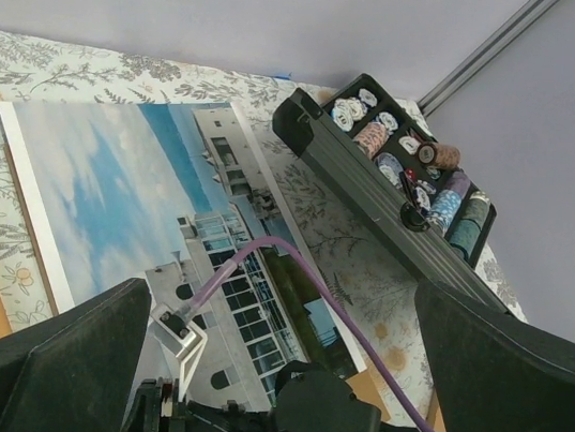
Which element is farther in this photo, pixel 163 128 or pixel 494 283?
pixel 494 283

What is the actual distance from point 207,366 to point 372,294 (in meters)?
0.26

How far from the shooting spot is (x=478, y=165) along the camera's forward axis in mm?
907

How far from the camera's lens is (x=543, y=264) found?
818mm

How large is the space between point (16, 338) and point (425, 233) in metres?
0.40

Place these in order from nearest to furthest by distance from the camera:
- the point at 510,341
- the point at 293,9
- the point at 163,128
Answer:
the point at 510,341
the point at 163,128
the point at 293,9

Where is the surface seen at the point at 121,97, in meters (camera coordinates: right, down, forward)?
(-0.201, -0.144, 0.560)

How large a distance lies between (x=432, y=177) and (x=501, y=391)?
26.75 inches

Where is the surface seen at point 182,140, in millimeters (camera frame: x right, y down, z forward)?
(-129, -92, 570)

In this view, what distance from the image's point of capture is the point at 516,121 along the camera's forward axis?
84.3 centimetres

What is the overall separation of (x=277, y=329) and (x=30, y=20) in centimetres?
44.3

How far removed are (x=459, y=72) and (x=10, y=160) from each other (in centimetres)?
79.7

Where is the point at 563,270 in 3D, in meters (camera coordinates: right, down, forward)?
(0.483, 0.096, 0.793)

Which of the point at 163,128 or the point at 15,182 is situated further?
the point at 163,128

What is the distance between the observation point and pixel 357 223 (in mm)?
667

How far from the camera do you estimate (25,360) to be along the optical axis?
0.259 feet

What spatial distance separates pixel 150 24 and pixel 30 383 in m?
0.58

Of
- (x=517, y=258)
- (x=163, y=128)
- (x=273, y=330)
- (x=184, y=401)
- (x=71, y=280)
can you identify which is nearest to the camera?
(x=184, y=401)

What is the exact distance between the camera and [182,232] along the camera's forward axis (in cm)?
50.6

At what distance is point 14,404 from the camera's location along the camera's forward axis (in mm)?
75

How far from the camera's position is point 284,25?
655 mm

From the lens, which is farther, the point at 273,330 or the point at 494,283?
the point at 494,283

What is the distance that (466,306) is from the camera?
0.365 ft
